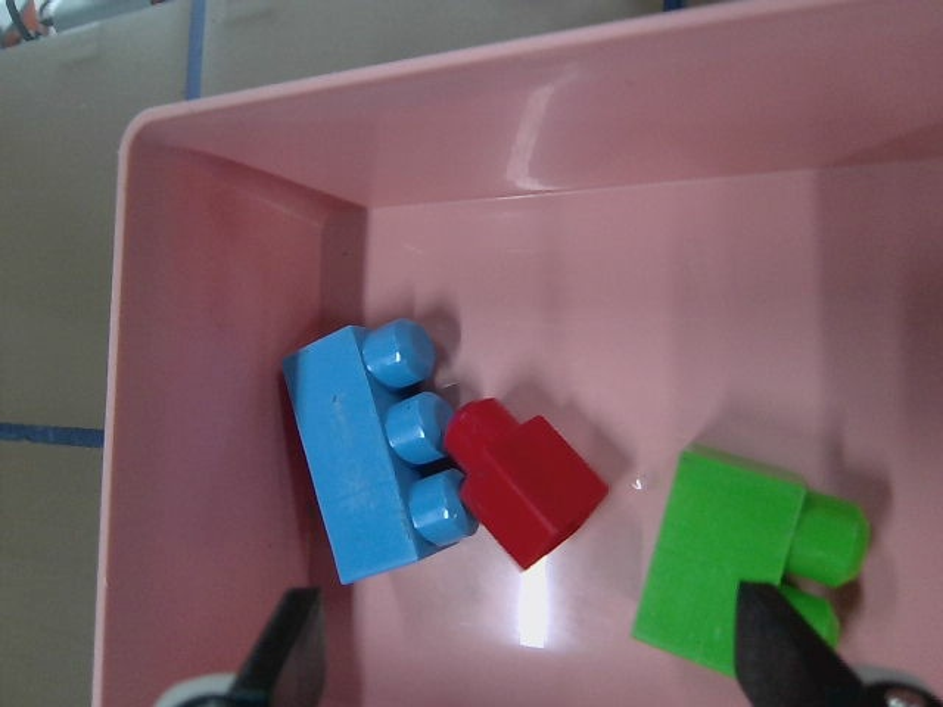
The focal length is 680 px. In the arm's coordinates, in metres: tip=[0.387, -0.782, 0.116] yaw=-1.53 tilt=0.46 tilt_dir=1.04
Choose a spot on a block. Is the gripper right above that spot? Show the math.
Block: at (372, 435)
Where the gripper would land: (620, 542)
Error right in the picture ≈ -0.087 m
Error up in the picture ≈ 0.043 m
Picture right, in the arm's axes = (cos(yaw), sin(yaw)) = (cos(-1.53), sin(-1.53)) = (0.041, -0.999)
Picture up, in the arm's axes = (-sin(yaw), cos(yaw)) = (0.999, 0.041)
Move = error right * picture right + error up * picture up = -0.087 * (0.041, -0.999) + 0.043 * (0.999, 0.041) = (0.039, 0.089) m
Goal = tip + move = (0.387, -0.782) + (0.039, 0.089) = (0.426, -0.693) m
Distance to move = sqrt(0.039^2 + 0.089^2) = 0.097 m
Lined up (within 0.02 m)? 0.097 >= 0.02, so no
